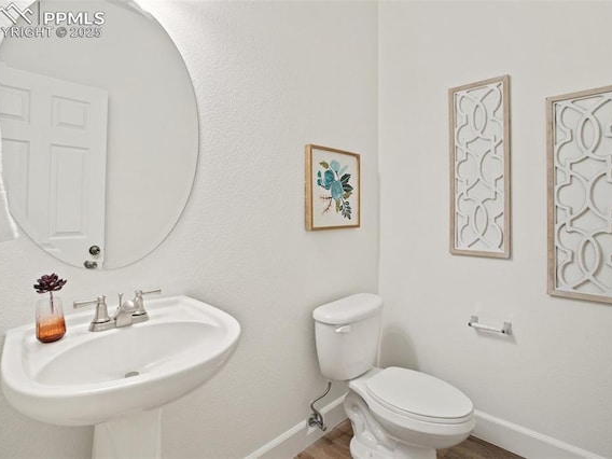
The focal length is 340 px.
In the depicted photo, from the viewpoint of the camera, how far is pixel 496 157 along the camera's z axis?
167 cm

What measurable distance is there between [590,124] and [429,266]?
976mm

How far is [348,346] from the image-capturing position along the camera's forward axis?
5.12ft

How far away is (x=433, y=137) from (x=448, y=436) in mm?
1458

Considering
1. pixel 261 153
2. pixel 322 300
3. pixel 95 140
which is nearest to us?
pixel 95 140

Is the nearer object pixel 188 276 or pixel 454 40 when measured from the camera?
pixel 188 276

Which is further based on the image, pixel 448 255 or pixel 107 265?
pixel 448 255

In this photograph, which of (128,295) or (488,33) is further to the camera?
(488,33)

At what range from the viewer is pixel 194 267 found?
1237 mm

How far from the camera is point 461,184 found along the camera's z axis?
70.2 inches

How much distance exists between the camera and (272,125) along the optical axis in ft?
4.90

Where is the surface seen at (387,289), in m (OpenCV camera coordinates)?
(0.51, 0.37, 2.10)

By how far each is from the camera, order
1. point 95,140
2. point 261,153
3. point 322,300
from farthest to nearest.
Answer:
point 322,300, point 261,153, point 95,140

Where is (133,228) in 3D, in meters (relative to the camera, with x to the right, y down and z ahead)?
(-0.56, 0.00, 1.11)

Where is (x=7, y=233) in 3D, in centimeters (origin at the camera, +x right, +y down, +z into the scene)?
(-59, 1, 69)

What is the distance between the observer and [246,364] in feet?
4.60

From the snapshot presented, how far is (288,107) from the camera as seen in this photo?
1.57 m

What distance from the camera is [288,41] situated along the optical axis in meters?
1.57

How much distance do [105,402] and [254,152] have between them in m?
1.02

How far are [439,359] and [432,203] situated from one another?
2.88 feet

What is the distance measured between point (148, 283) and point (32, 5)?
83 centimetres

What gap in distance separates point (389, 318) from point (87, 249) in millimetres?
1664

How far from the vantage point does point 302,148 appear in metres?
1.63
